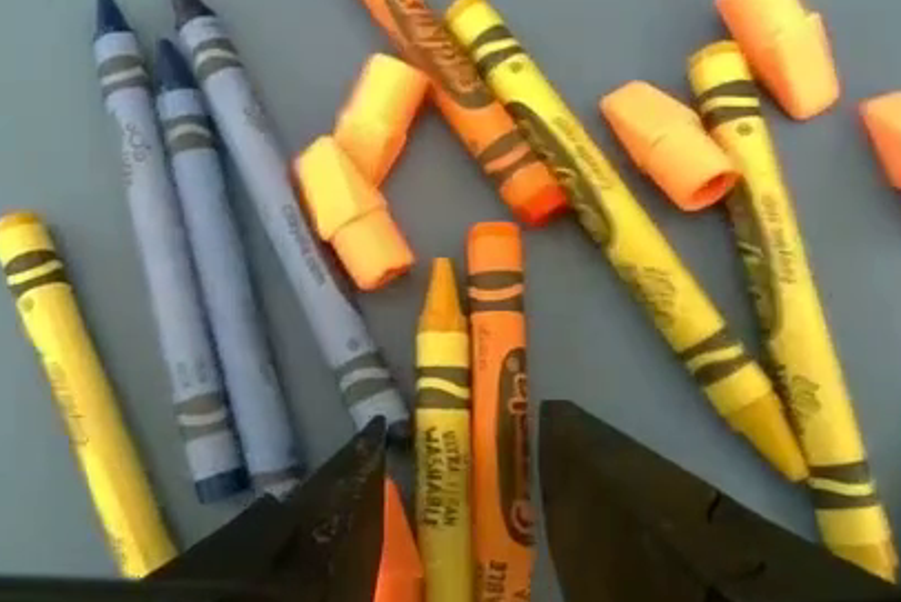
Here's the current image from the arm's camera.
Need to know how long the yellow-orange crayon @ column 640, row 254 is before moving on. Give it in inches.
3.6 in
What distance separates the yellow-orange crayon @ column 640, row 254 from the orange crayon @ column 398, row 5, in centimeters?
5.8 cm
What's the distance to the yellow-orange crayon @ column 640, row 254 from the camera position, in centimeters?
11.2 cm
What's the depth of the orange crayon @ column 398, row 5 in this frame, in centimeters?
12.3 cm
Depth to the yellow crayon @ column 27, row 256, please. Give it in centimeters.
11.8 cm
